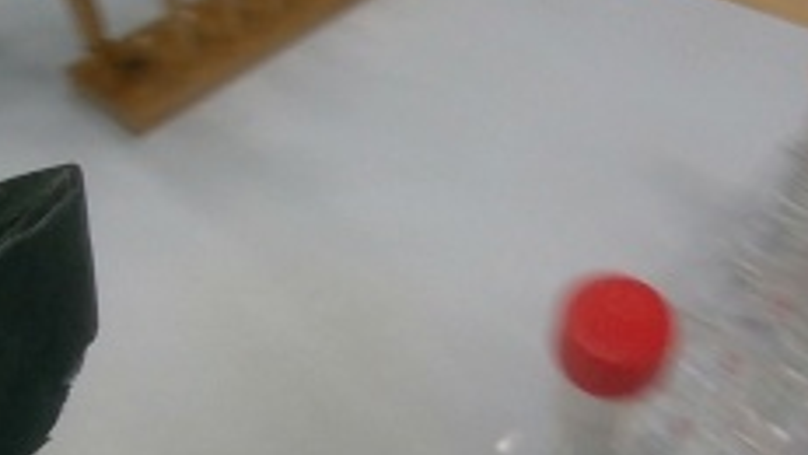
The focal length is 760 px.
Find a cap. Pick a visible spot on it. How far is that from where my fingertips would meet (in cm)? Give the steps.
Where the fingertips would meet: at (443, 197), depth ~ 11.2 cm
Cap: at (617, 316), depth ~ 13.5 cm
Ahead = object depth - fingertip depth = 13.5 - 11.2 = 2.3 cm
Right of the fingertips ~ 3.3 cm
Down from the fingertips ~ 2.3 cm
Straight-line distance = sqrt(ahead**2 + right**2 + down**2) = sqrt(2.3**2 + 3.3**2 + 2.3**2) = 4.6 cm
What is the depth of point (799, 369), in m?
0.188
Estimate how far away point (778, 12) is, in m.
0.462
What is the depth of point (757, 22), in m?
0.419
